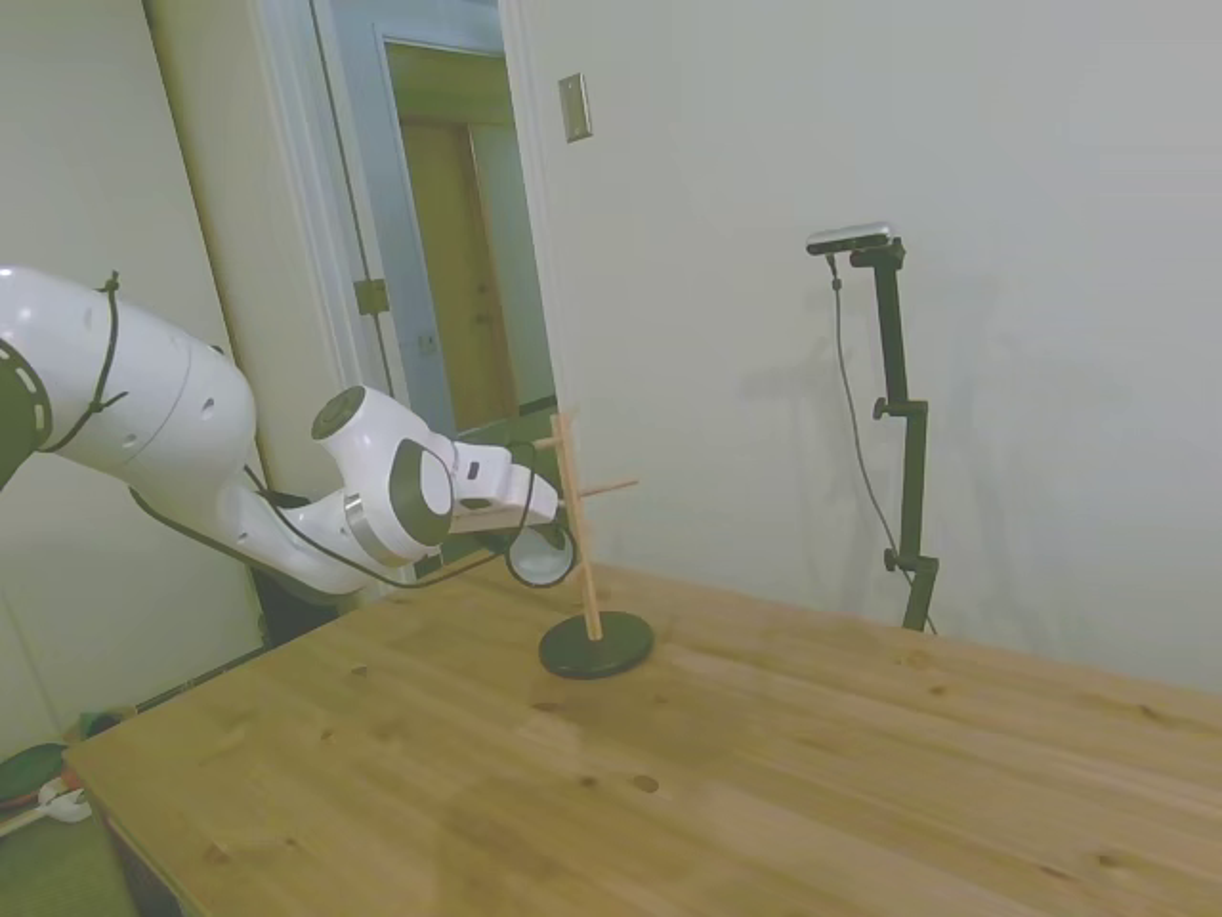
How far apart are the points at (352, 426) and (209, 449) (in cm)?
18.4
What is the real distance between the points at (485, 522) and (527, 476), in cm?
9.8
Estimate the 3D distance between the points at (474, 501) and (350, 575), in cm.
14.9
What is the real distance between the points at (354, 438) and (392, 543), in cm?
10.5
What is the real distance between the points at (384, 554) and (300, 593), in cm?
10.3
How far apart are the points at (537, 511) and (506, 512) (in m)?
0.044
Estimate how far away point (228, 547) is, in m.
0.653
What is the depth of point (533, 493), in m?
0.823
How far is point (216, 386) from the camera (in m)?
0.520
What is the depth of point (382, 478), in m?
0.689
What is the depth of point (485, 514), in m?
0.863
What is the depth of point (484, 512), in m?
0.859
